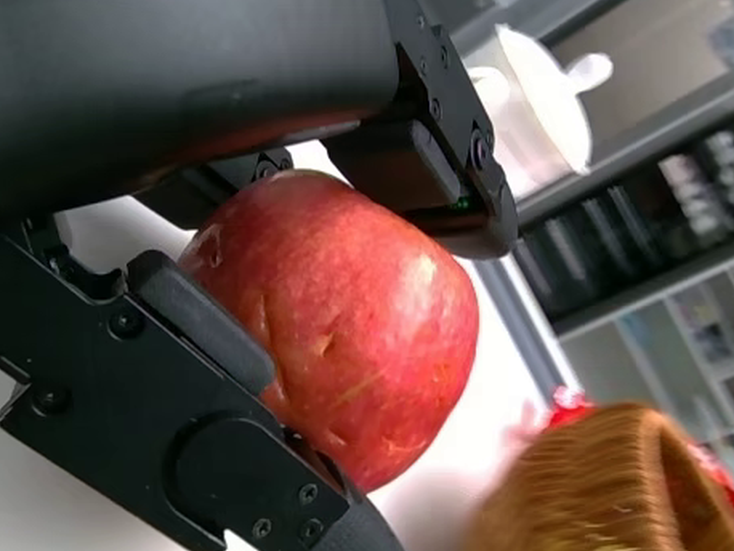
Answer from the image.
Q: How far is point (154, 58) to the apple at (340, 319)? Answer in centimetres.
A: About 6.9 centimetres apart.
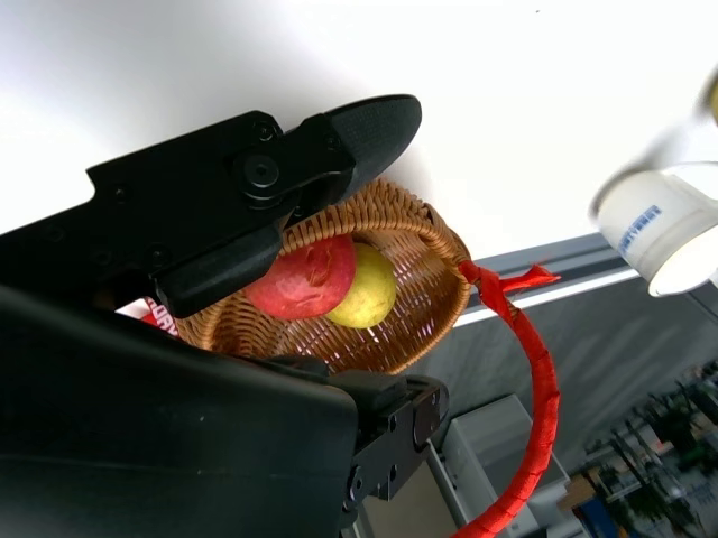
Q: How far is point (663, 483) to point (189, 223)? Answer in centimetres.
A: About 445.1 centimetres apart.
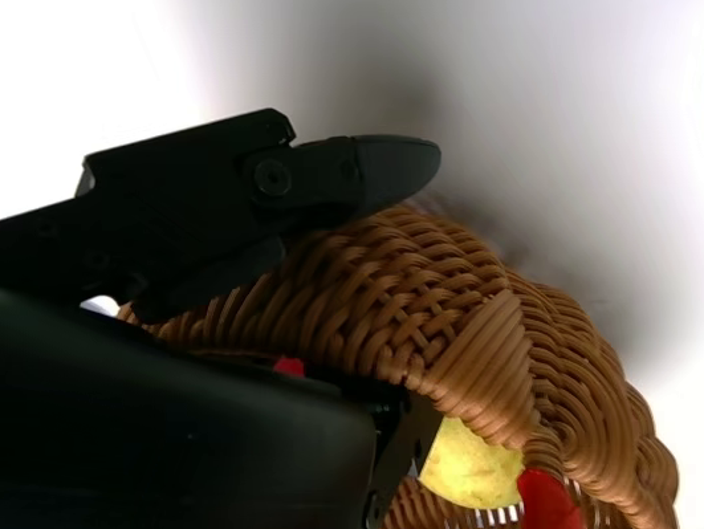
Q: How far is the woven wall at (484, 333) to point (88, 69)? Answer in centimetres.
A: About 18.2 centimetres apart.
